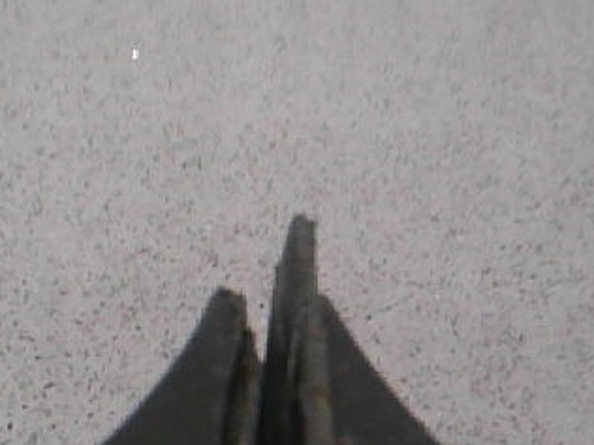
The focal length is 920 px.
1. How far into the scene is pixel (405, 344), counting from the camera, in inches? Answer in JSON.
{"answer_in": 13.6}
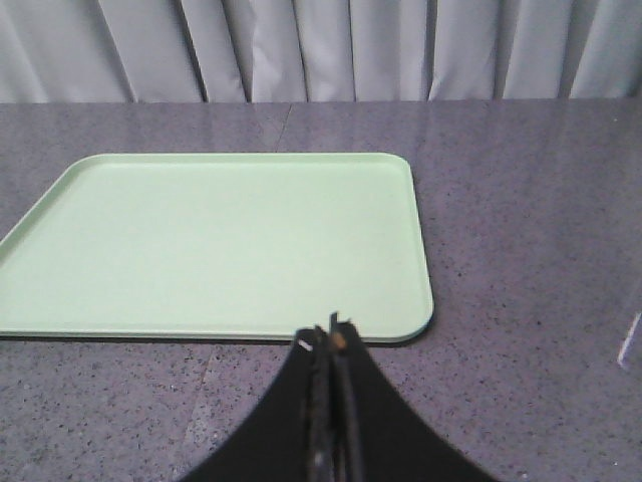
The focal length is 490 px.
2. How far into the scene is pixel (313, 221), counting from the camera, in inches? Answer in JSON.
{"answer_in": 18.4}
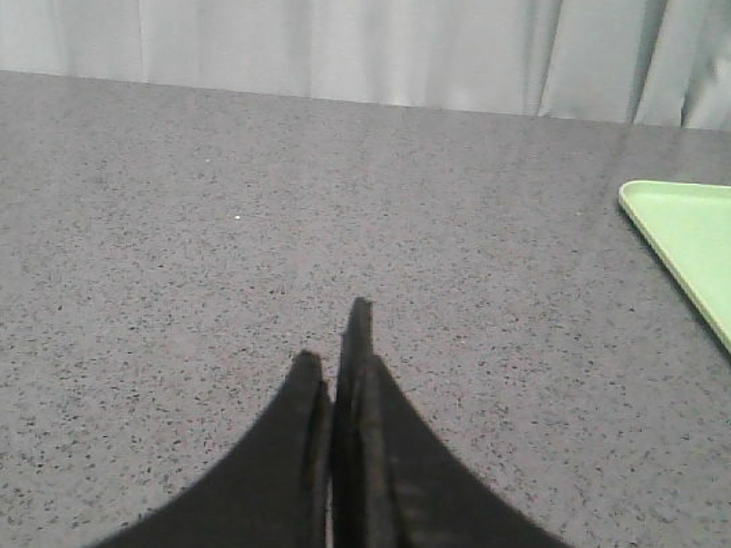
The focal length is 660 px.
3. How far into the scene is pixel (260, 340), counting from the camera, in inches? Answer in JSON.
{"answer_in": 15.3}
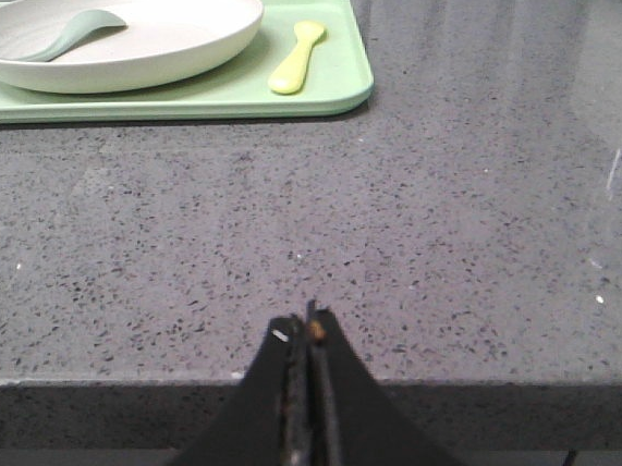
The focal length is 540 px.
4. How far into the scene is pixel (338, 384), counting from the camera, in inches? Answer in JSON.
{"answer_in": 3.3}
